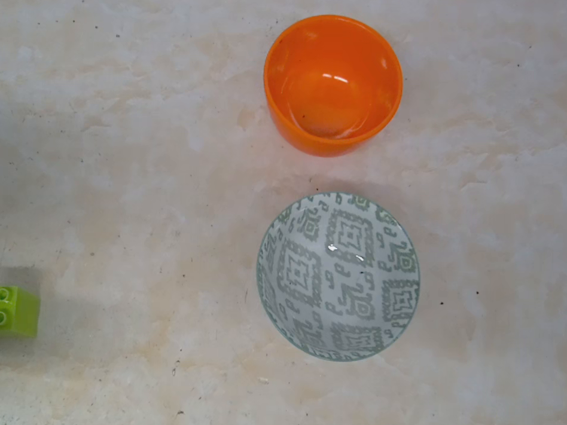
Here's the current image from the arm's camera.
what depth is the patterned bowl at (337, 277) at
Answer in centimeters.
32.8 centimeters

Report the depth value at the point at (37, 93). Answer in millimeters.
373 millimeters

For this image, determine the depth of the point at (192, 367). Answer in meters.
0.302 meters

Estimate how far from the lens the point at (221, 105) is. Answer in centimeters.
39.1 centimeters

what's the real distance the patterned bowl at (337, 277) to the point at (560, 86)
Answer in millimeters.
297 millimeters

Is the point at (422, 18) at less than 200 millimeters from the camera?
no

